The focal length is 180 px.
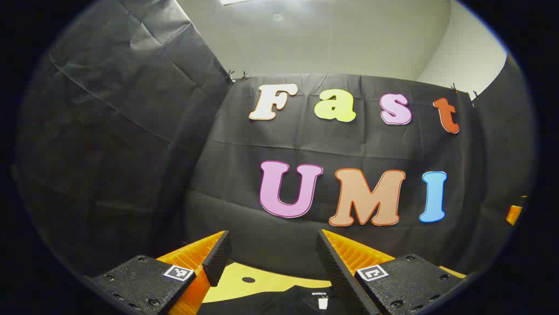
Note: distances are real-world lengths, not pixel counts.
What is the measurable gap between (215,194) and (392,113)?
3.470 ft

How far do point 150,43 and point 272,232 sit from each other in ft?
3.74

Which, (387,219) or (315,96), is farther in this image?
(315,96)

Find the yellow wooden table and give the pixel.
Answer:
[254, 280]

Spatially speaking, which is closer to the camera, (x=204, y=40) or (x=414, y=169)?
(x=414, y=169)

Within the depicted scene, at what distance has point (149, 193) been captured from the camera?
586 mm

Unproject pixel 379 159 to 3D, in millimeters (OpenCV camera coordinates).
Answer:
(459, 19, 698)

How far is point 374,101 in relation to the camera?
2.649ft

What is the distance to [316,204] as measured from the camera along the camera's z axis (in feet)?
2.39

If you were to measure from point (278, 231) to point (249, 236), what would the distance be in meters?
0.14

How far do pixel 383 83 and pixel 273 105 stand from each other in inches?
28.43

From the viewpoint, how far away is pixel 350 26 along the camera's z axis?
128.5 centimetres

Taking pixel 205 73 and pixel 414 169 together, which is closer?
pixel 414 169

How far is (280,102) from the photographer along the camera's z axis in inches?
40.53

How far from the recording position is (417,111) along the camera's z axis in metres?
0.68

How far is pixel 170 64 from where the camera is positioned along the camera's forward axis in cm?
60.7

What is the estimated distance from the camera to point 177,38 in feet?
1.89

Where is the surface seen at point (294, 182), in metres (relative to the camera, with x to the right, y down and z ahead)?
(0.072, 0.133, 0.800)
